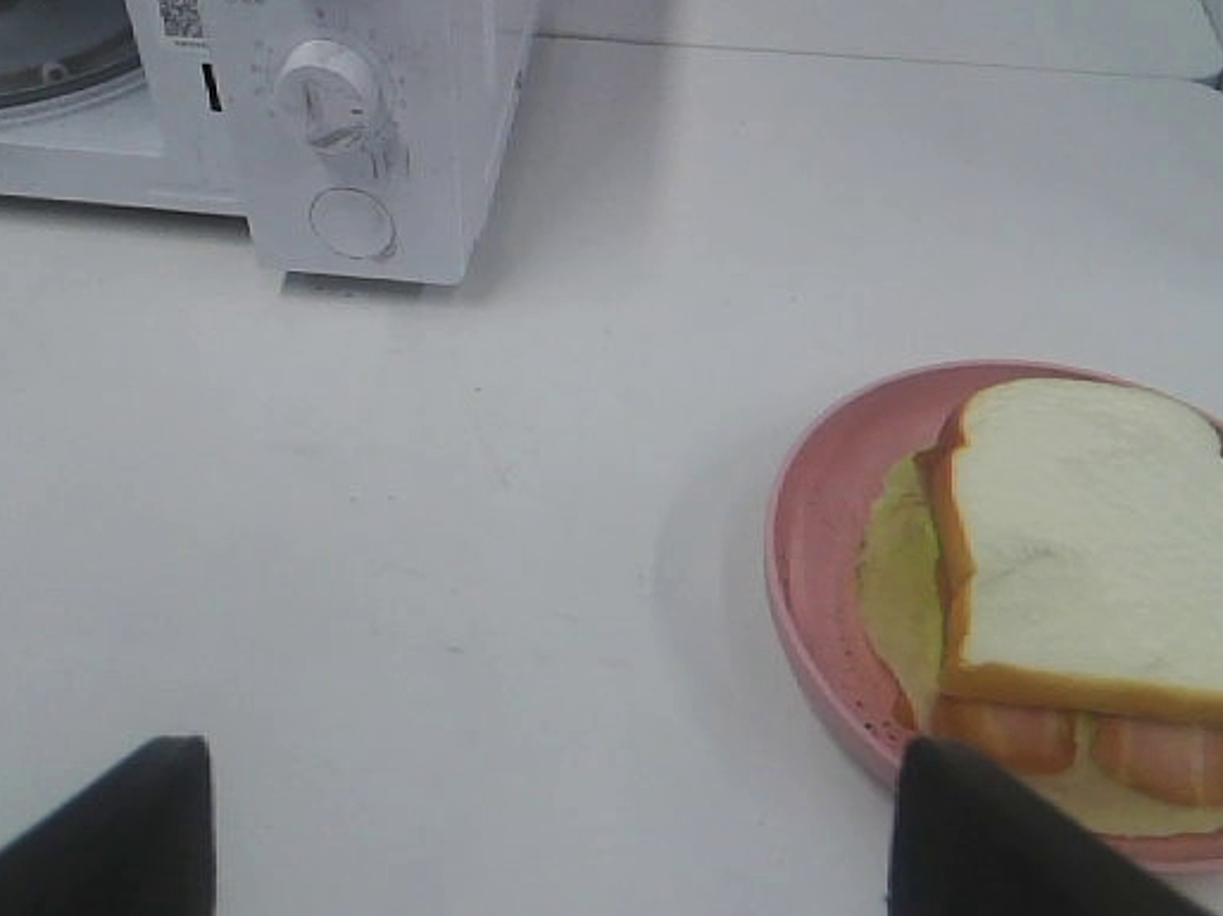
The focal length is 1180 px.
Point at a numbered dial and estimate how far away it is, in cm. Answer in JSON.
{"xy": [324, 84], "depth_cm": 43.5}
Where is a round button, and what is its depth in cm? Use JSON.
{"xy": [350, 220], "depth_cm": 50.1}
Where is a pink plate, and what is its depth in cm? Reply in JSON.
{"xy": [831, 477], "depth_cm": 45.3}
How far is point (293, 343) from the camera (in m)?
0.524
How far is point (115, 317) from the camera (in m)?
0.532
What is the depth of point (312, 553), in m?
0.450
